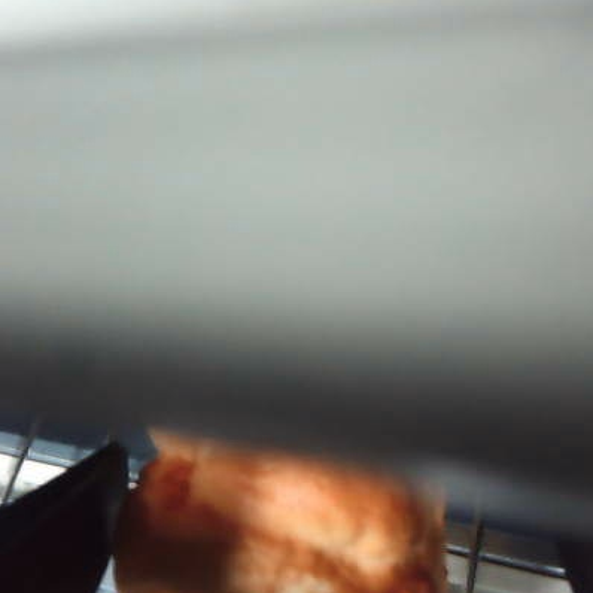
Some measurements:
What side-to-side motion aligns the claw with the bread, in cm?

0.7 centimetres left

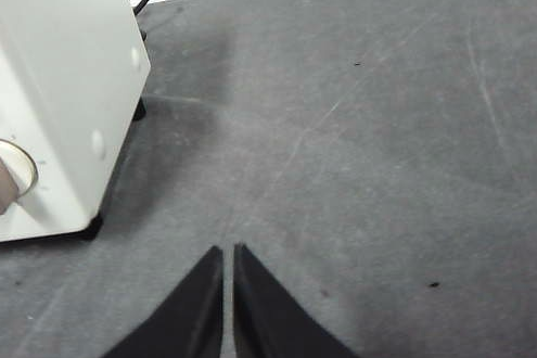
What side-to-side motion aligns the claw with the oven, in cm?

10.1 centimetres left

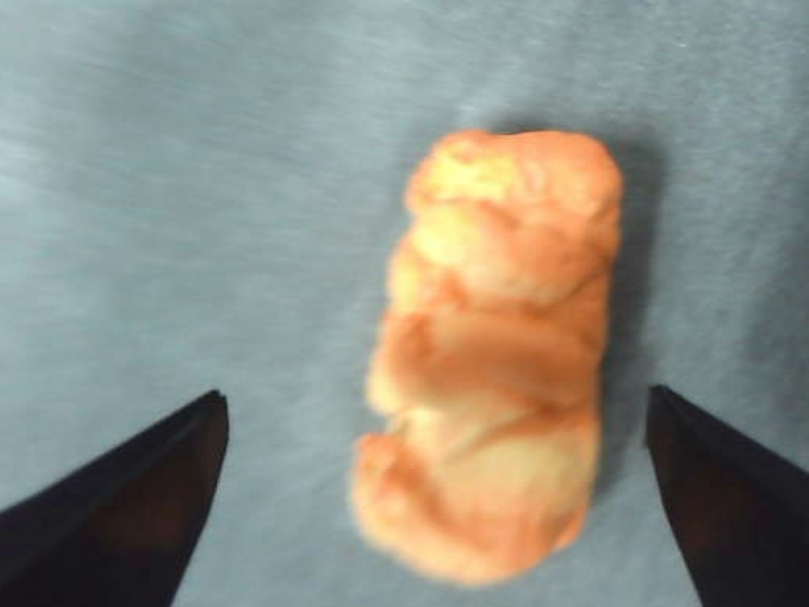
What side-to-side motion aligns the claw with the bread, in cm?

1.2 centimetres right

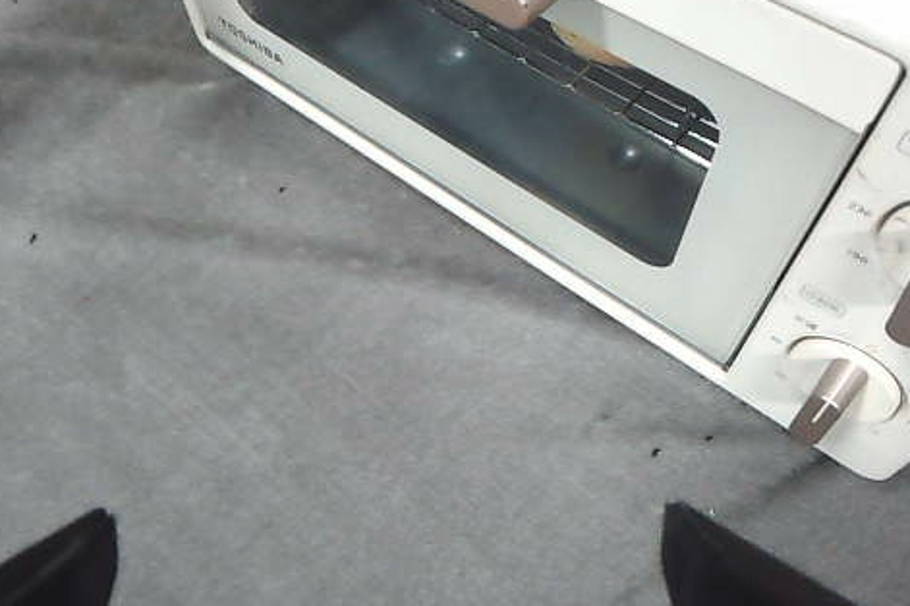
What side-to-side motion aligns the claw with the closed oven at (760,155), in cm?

10.1 centimetres right

